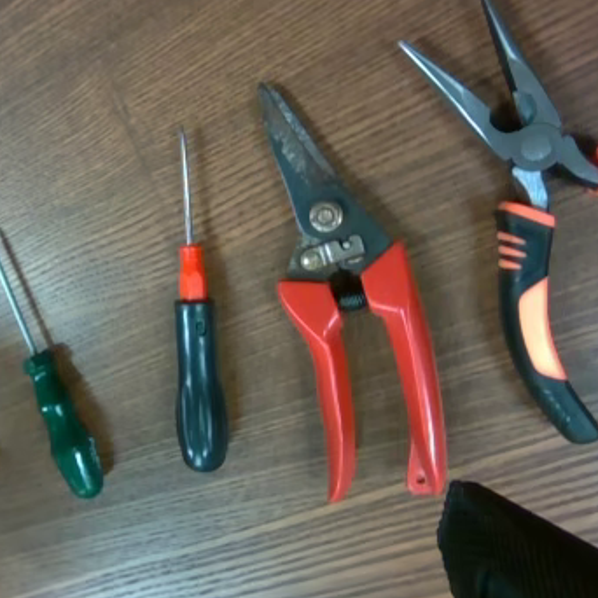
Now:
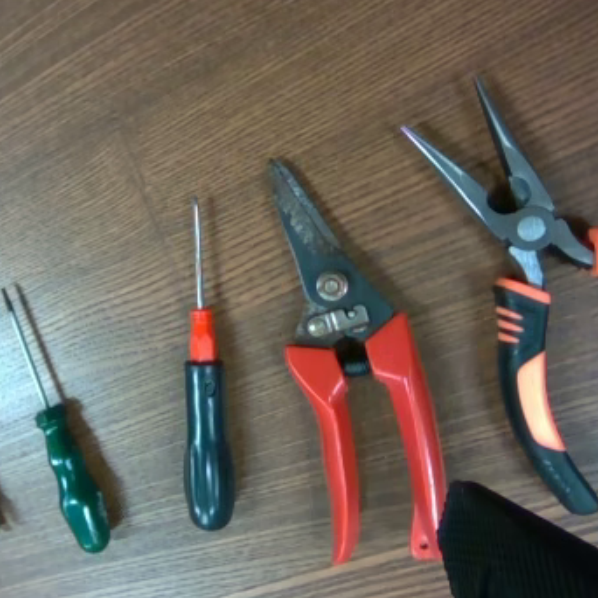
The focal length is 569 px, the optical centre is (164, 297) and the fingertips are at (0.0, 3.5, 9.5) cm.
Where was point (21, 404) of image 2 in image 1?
[10, 352]
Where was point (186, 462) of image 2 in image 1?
[177, 405]
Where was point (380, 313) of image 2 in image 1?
[376, 244]
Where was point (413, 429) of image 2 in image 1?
[411, 364]
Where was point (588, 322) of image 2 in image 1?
[594, 247]
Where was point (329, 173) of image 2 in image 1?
[323, 97]
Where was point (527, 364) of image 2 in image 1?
[529, 291]
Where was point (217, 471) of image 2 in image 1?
[210, 413]
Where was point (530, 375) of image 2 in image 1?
[532, 303]
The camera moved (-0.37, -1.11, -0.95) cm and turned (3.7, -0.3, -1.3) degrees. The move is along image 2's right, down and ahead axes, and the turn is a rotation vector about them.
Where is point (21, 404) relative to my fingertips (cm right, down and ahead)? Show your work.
In image 1: (10, 352)
Lens distortion: small
Corrected for the turn = (10, 352) rotated by (-3.7, 0.3, 1.3) degrees = (10, 386)
Parallax in y = 386 - 404 = -18 px
Pixels from centre = 386 - 297 = 89 px
Depth = (focal length · move down - pixels from centre · move ahead) / parallax = (569 · (-1.11) - 89 · (-0.95)) / (-18) = (-631.59 - (-84.55)) / (-18) = -547.04 / (-18) = 30.4 cm
Right of the camera = (x - centre x) · depth / focal length = (21 - 164) · 30.4 / 569 = -7.6 cm
Down from the camera = (y - centre y) · depth / focal length = (404 - 297) · 30.4 / 569 = 5.7 cm
From the fingertips = (right, down, depth) - fingertips = (-7.6, 5.7, 30.4) - (0.0, 3.5, 9.5) = (-7.6, 2.2, 20.9) cm
Is that point where the fingertips would close? no
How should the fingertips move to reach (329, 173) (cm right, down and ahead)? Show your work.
In image 1: (323, 97)
Lens distortion: small
Corrected for the turn = (323, 97) rotated by (-3.7, 0.3, 1.3) degrees = (327, 141)
Parallax in y = 141 - 173 = -32 px
Pixels from centre = 141 - 297 = -156 px
Depth = (focal length · move down - pixels from centre · move ahead) / parallax = (569 · (-1.11) - (-156) · (-0.95)) / (-32) = (-631.59 - 148.2) / (-32) = -779.79 / (-32) = 24.4 cm
Right of the camera = (x - centre x) · depth / focal length = (329 - 164) · 24.4 / 569 = 7.1 cm
Down from the camera = (y - centre y) · depth / focal length = (173 - 297) · 24.4 / 569 = -5.3 cm
From the fingertips = (right, down, depth) - fingertips = (7.1, -5.3, 24.4) - (0.0, 3.5, 9.5) = (7.1, -8.8, 14.9) cm
Is that point where the fingertips would close? no
